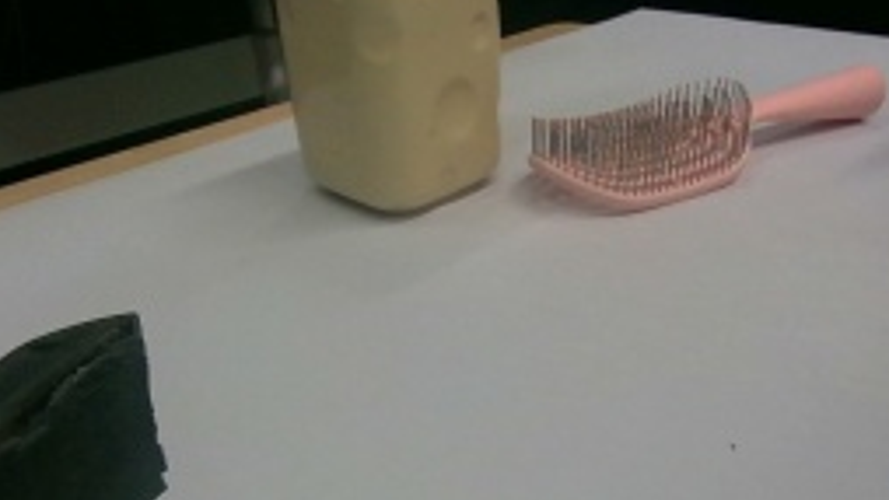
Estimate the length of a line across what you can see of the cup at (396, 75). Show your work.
True span ≈ 10.0 cm
Edge pixels: (288, 82), (497, 70)
Span in pixels = sqrt((497 - 288)^2 + (82 - 70)^2) = 209 px
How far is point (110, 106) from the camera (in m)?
1.846
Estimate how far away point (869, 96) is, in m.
0.430
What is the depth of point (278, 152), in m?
0.457
